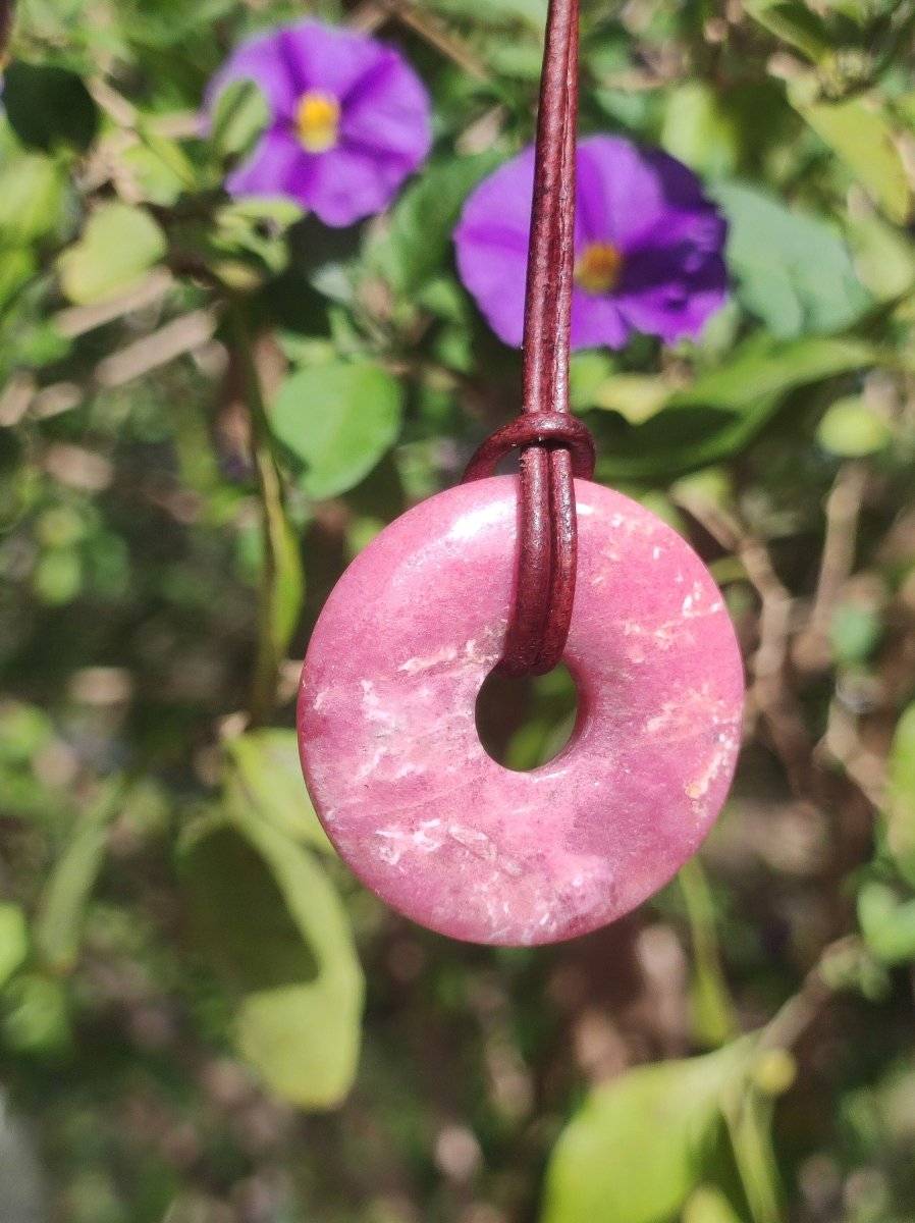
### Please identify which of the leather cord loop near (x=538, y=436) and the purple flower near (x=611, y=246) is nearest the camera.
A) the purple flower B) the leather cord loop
B

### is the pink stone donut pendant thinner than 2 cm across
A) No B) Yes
A

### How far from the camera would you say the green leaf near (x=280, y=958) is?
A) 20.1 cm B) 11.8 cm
A

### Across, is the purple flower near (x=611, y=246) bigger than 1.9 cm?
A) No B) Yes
B

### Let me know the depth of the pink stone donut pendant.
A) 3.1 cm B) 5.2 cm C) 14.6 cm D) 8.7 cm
C

